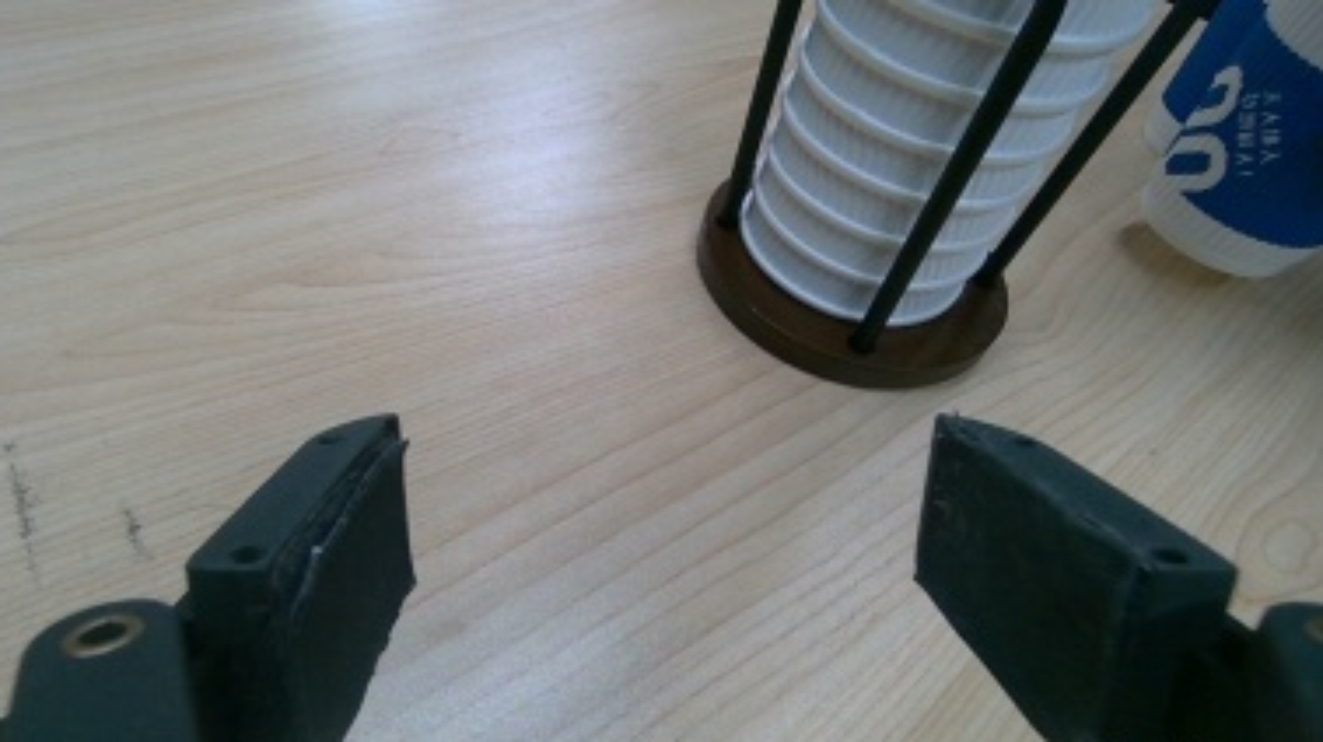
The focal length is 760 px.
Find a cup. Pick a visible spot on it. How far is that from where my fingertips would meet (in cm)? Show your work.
Where the fingertips would meet: pixel (654, 463), depth: about 11.2 cm
Cup: pixel (1237, 187), depth: about 25.2 cm
Ahead = object depth - fingertip depth = 25.2 - 11.2 = 14.0 cm
Right of the fingertips: about 21.0 cm
Down from the fingertips: about -8.4 cm
Distance = sqrt(ahead^2 + right^2 + down^2) = sqrt(14.0^2 + 21.0^2 + (-8.4)^2) = 26.6 cm
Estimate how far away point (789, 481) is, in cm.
21.0
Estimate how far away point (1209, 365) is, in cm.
26.6
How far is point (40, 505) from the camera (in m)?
0.176
